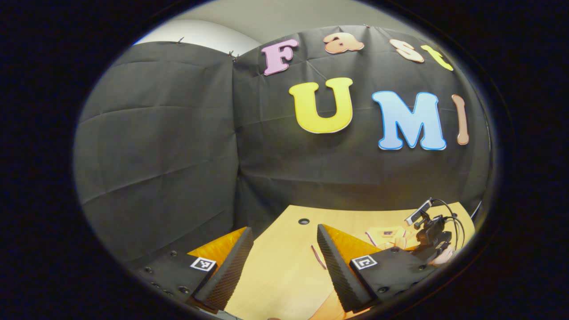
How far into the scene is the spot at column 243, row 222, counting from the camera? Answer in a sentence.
From where the picture was taken, the spot at column 243, row 222 is about 1.084 m away.

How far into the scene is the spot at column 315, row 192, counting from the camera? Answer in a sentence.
From where the picture was taken, the spot at column 315, row 192 is about 0.807 m away.

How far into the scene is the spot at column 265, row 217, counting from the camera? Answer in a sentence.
From where the picture was taken, the spot at column 265, row 217 is about 1.012 m away.

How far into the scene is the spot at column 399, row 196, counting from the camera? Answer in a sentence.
From where the picture was taken, the spot at column 399, row 196 is about 0.578 m away.

